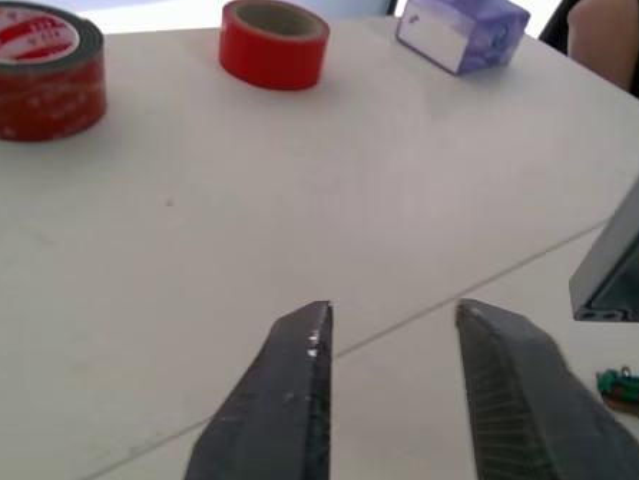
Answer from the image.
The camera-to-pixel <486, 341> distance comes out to 8.0 cm.
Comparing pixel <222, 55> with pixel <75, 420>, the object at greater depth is pixel <222, 55>.
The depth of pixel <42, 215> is 32.0 cm.
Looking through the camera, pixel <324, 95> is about 51.2 cm away.
